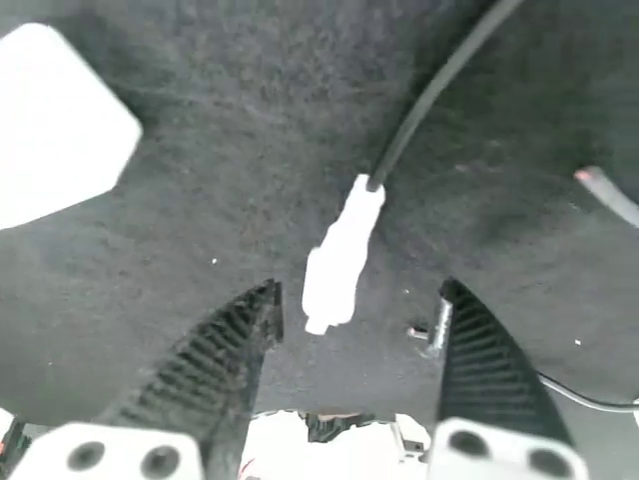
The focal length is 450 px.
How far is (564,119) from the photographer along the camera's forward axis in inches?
4.24

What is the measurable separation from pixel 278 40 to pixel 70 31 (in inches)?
1.71

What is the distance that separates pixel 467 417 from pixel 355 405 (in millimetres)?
168

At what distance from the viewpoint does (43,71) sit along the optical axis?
92mm

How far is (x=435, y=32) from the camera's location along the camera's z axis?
0.306 ft

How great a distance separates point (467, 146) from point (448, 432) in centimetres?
6.9

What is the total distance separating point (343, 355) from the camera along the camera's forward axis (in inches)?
7.78

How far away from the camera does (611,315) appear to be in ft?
0.556

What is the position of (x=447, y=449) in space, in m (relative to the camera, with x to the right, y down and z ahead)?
(0.022, 0.035, 0.074)

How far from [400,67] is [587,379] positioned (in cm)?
18.5

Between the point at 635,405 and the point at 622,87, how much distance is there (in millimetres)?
189

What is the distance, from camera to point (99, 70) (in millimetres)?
102

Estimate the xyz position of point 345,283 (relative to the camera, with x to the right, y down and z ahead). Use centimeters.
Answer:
(1.0, 1.5, 13.8)

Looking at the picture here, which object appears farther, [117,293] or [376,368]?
[376,368]

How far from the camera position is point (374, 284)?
0.519 ft

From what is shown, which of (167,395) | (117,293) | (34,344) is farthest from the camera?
(34,344)

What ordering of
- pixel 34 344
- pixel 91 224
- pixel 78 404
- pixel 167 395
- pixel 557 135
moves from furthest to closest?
pixel 78 404, pixel 34 344, pixel 91 224, pixel 557 135, pixel 167 395

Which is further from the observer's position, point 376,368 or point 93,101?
point 376,368

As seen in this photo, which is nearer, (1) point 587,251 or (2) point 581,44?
(2) point 581,44

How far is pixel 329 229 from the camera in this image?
0.446 feet

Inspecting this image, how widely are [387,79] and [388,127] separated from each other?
13mm

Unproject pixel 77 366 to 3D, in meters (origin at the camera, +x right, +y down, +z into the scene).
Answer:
(-0.110, 0.062, 0.213)

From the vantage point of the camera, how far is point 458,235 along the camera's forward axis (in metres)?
0.139
